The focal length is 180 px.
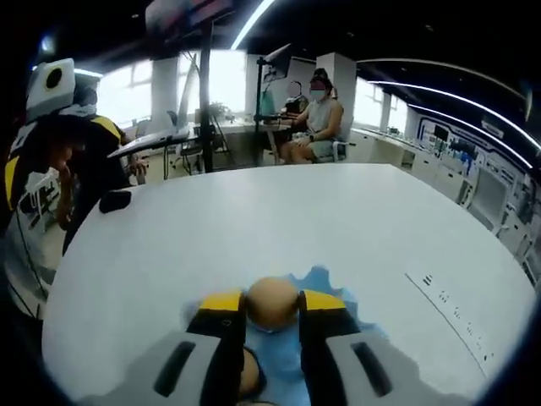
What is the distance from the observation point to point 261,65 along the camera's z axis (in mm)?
1260

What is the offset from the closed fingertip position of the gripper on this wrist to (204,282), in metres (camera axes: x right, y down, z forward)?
(-0.090, 0.030, 0.056)

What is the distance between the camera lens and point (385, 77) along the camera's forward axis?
3.297 meters

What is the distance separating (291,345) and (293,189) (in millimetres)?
333

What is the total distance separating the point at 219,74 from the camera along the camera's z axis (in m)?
3.121

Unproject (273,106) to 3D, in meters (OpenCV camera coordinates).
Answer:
(0.006, -0.913, 1.412)

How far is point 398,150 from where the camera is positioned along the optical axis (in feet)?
8.517

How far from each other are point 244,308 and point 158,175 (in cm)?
297.6

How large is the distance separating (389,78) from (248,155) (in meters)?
4.961

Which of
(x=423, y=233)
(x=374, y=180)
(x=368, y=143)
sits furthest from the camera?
(x=368, y=143)

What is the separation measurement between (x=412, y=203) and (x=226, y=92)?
4322 millimetres

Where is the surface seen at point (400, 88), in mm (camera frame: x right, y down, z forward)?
(4272, -4032, 3744)

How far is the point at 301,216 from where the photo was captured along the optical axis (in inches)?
12.23

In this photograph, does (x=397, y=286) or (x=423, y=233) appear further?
(x=423, y=233)

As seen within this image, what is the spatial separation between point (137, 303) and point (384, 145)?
10.859 ft

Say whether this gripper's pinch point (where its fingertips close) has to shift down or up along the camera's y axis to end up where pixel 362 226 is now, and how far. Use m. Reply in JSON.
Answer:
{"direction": "up", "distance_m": 0.023}

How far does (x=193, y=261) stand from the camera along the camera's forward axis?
20.8cm

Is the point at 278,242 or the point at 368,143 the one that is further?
the point at 368,143

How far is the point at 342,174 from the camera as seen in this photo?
1.720 feet

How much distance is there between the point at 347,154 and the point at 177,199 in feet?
6.299

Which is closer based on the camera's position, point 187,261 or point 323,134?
point 187,261

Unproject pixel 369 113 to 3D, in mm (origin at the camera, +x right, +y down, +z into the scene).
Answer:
(3188, -3118, 4603)

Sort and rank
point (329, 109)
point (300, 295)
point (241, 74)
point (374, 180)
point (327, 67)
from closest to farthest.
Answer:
point (300, 295)
point (374, 180)
point (329, 109)
point (327, 67)
point (241, 74)

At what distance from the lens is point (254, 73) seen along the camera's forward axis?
11.296 feet

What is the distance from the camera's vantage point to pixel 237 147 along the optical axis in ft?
6.844

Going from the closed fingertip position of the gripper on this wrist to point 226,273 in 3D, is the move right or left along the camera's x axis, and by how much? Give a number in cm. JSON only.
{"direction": "left", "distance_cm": 6.7}

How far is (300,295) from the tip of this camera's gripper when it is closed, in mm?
20
